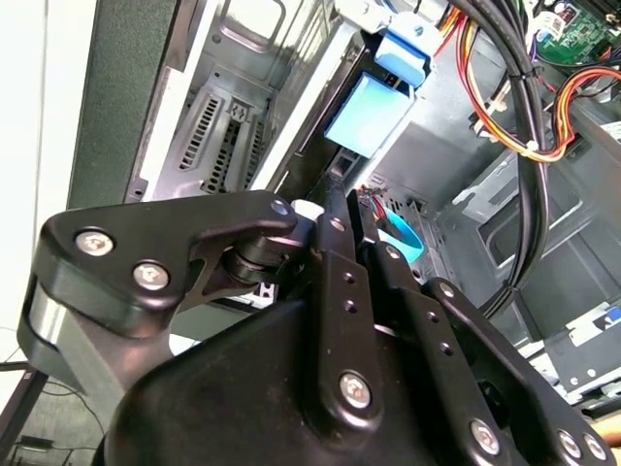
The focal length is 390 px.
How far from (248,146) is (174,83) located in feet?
0.431

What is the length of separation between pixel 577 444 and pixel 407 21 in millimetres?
115

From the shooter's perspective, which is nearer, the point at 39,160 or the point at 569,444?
the point at 569,444

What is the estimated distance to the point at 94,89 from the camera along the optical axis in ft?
0.366

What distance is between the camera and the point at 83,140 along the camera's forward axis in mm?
122

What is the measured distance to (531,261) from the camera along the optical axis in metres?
0.225

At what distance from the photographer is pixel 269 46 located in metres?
0.265

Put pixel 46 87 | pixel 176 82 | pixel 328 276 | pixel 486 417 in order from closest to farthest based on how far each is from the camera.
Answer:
pixel 486 417 < pixel 328 276 < pixel 176 82 < pixel 46 87

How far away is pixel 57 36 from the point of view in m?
0.266

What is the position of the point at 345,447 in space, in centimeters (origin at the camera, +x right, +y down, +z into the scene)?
(0.6, 3.5, 6.1)

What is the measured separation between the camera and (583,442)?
0.079 meters

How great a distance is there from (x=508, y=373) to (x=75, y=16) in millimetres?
141

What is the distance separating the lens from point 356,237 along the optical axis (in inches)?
5.25

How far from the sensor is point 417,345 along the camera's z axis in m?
0.084

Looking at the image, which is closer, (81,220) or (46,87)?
(81,220)

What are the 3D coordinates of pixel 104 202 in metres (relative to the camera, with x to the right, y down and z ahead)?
(-0.075, -0.010, 0.140)

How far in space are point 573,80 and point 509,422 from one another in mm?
233

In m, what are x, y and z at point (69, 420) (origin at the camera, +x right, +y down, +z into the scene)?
(-1.563, 1.240, 2.475)

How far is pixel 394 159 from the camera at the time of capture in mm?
329

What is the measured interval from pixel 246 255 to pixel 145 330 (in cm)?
4.3

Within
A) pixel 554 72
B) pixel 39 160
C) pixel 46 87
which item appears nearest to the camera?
pixel 554 72

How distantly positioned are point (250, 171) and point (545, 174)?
6.72 inches

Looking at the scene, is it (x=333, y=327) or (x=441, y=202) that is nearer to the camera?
(x=333, y=327)
